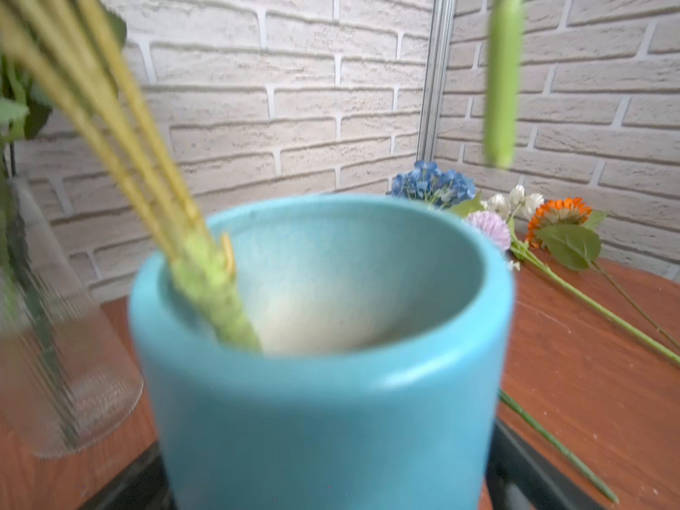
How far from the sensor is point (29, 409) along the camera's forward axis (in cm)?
21.6

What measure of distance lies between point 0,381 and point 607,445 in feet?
1.576

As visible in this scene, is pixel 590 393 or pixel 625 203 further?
pixel 625 203

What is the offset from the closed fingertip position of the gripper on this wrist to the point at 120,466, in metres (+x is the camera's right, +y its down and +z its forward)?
(-0.175, 0.105, 0.129)

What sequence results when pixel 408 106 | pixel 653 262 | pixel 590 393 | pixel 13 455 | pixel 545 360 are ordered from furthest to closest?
pixel 408 106
pixel 653 262
pixel 545 360
pixel 590 393
pixel 13 455

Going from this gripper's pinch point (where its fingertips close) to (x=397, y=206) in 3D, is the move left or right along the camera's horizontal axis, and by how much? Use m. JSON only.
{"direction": "right", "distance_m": 0.017}

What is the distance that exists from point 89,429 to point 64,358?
2.55 inches

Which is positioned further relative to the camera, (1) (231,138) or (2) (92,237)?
(1) (231,138)

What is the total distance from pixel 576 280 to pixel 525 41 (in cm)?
42.7

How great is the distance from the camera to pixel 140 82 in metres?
0.376

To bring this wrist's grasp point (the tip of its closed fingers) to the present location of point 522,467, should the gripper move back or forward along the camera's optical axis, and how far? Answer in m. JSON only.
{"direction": "back", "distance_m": 0.023}

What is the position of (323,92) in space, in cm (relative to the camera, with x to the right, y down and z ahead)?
(-3.1, -28.3, 54.0)

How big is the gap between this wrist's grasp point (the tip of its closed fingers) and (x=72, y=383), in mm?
253

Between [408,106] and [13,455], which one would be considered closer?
[13,455]

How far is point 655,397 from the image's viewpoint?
27.1 cm

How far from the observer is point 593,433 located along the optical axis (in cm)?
24.4

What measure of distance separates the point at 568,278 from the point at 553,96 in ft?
1.063

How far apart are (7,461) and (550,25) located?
888 millimetres

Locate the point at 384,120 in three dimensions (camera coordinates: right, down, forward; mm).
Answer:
(99, -281, 651)

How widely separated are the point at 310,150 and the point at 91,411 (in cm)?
47.3

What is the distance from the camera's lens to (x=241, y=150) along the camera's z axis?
1.578 ft

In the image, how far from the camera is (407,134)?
706 millimetres

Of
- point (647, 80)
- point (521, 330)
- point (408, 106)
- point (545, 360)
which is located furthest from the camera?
point (408, 106)

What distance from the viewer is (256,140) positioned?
0.491m

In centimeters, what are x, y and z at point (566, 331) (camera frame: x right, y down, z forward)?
(27.7, 8.8, 34.7)

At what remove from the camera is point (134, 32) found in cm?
36.0

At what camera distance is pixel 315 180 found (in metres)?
0.586
